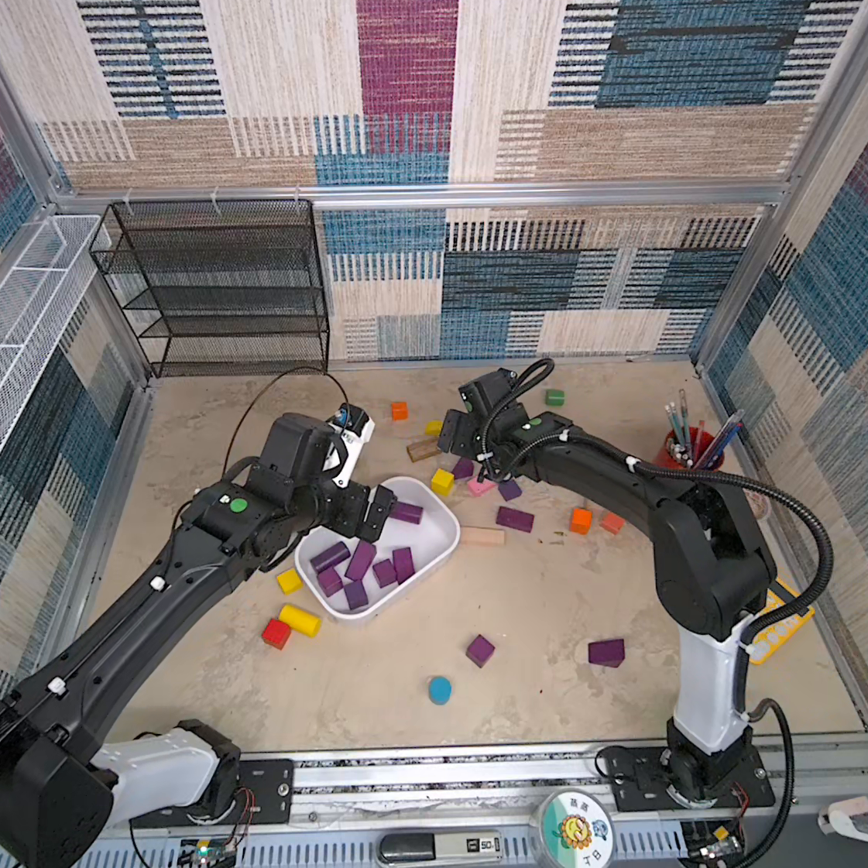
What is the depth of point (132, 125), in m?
0.873
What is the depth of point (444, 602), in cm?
92.1
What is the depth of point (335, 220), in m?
1.015
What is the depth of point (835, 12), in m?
0.781
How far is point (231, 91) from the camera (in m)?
0.837
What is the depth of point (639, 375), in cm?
122.6
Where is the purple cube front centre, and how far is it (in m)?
(480, 650), 0.845 m
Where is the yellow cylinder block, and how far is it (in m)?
(309, 624), 0.872 m
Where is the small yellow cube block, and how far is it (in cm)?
(291, 583), 88.0 cm
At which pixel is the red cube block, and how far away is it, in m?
(276, 632), 0.871 m
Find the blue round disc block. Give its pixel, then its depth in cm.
(440, 688), 81.5 cm
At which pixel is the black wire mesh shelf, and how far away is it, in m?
(181, 269), 1.080 m
